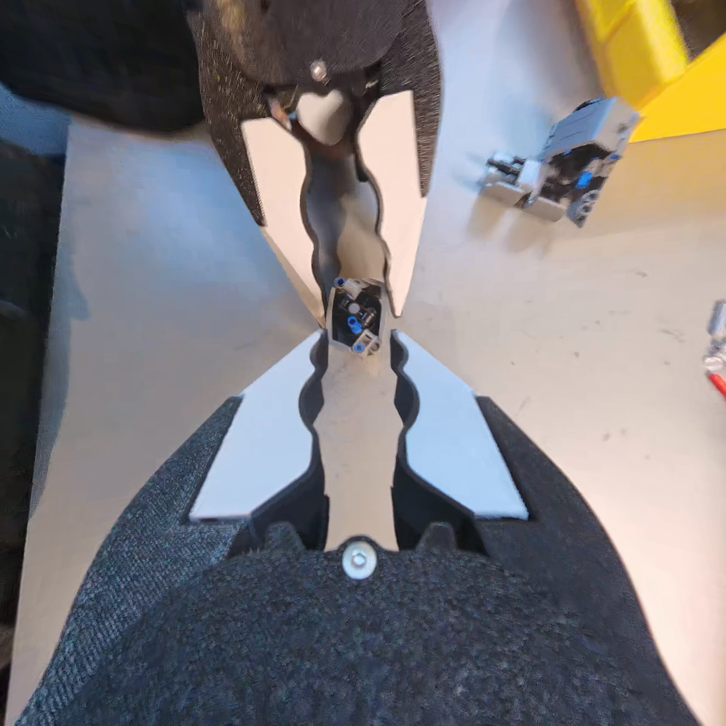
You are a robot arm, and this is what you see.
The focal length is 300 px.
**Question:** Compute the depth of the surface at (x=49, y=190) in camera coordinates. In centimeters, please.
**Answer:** 21.1 centimeters

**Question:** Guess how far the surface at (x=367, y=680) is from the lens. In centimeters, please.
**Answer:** 4.0 centimeters

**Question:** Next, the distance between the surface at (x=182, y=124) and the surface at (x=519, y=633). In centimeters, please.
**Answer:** 31.5 centimeters

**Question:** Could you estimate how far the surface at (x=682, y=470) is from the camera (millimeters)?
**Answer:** 190 millimeters

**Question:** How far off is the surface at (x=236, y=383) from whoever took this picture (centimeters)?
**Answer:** 19.8 centimeters

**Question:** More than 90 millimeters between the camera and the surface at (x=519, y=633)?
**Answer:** no

